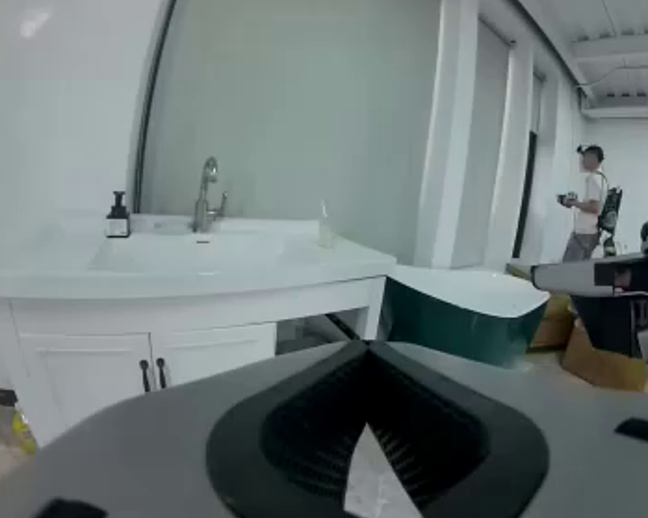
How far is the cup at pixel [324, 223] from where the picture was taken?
1006 millimetres
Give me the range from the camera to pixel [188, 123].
994 millimetres
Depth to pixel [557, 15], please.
1420 millimetres
